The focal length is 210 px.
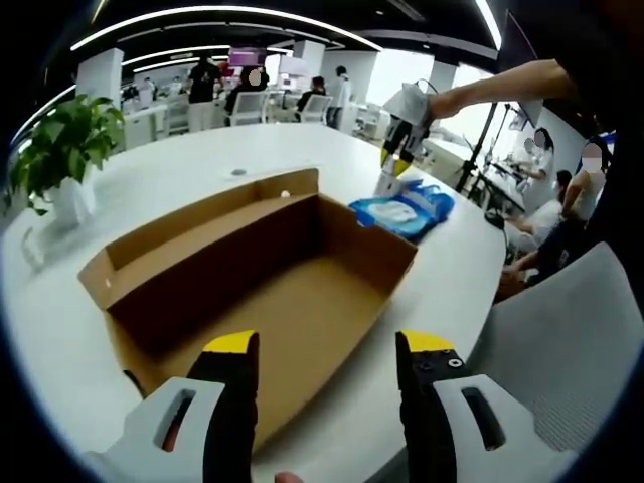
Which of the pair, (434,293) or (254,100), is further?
(254,100)

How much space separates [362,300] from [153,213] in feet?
1.372

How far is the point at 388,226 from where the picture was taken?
343 millimetres

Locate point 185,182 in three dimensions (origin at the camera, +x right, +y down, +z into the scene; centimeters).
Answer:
(-34.8, -13.9, 41.8)

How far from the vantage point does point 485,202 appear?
1.705 m

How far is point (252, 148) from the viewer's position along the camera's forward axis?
643 millimetres

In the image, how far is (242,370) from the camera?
7.2 centimetres

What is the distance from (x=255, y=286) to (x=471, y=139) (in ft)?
15.979

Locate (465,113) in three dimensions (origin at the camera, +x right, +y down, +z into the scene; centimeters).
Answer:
(289.0, -269.9, 324.0)

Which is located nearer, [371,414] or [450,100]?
[371,414]

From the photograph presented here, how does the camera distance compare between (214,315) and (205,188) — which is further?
(205,188)

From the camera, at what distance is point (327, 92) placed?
302.7cm

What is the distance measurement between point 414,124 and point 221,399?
0.436m

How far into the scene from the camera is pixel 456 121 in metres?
3.443

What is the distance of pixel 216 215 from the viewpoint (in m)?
0.318

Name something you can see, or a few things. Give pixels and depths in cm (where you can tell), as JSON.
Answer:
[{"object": "brown cardboard shoe box", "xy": [303, 291], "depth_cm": 26.5}, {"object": "grey chair", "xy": [575, 332]}, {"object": "potted plant", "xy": [60, 140]}]

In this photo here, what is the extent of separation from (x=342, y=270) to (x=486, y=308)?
0.913 ft

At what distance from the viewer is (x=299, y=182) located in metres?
0.309
